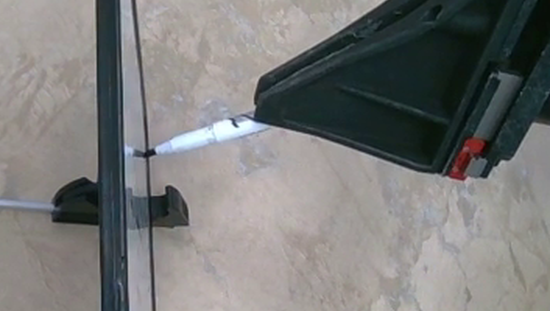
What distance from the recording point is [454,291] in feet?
1.514

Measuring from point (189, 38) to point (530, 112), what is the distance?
230 mm

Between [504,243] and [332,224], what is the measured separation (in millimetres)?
144

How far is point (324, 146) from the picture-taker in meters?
0.456

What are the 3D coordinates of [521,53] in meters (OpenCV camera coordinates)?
(0.089, -0.036, 0.270)

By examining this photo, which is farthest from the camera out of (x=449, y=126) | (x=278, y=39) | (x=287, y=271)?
(x=278, y=39)

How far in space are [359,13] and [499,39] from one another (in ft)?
0.873

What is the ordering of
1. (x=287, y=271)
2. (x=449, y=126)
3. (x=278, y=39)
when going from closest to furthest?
(x=449, y=126) → (x=287, y=271) → (x=278, y=39)

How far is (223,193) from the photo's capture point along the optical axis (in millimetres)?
402

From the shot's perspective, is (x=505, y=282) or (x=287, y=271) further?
(x=505, y=282)

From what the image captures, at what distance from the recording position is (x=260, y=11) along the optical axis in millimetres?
476

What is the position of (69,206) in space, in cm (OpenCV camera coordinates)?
(-11.0, 2.6, 34.4)

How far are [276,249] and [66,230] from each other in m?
0.128

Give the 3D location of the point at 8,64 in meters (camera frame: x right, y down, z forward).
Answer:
(-0.150, -0.052, 0.367)

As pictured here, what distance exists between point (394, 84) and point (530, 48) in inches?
1.94

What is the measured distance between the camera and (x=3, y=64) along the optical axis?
1.199 ft

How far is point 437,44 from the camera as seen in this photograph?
27.5 cm

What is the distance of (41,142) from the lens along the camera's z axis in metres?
0.357

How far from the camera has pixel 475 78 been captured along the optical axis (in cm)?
27.4

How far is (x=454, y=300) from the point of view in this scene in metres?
0.459

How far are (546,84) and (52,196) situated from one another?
0.776ft

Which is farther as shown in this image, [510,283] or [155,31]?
[510,283]

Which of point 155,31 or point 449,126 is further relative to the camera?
point 155,31
